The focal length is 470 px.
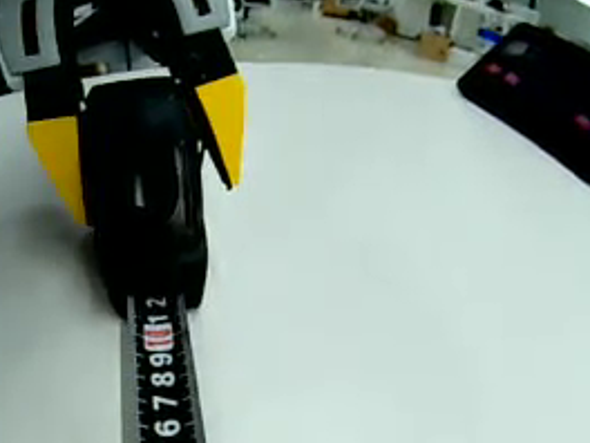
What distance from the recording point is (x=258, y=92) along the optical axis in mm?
455

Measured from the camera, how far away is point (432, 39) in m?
3.752

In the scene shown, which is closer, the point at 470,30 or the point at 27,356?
the point at 27,356

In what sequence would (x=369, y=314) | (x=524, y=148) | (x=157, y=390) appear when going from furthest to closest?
(x=524, y=148) > (x=369, y=314) > (x=157, y=390)

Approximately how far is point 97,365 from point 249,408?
64mm

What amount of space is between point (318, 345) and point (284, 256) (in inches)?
2.38

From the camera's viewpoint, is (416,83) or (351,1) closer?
(416,83)

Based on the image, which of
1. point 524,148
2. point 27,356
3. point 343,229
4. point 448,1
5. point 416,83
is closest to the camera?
point 27,356

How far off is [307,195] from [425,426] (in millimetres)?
161

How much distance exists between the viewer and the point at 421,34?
153.69 inches

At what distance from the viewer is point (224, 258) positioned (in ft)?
0.765

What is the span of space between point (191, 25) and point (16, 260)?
0.498ft

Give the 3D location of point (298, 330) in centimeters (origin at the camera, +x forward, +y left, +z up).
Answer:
(19.5, -0.2, -4.5)

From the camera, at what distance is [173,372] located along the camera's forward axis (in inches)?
6.10

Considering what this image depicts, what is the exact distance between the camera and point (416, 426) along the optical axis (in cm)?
15.8

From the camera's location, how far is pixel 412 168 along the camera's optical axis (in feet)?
1.087

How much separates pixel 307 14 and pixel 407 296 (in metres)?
4.929

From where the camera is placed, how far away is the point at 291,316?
20.2 cm

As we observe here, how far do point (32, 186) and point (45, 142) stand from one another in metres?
0.135

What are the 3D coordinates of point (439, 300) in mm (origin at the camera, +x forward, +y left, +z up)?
(215, -69, -34)

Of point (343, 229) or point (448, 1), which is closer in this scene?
point (343, 229)

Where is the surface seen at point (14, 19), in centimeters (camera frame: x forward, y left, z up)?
(16.2, 10.8, 9.3)

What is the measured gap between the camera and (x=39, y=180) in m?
0.297
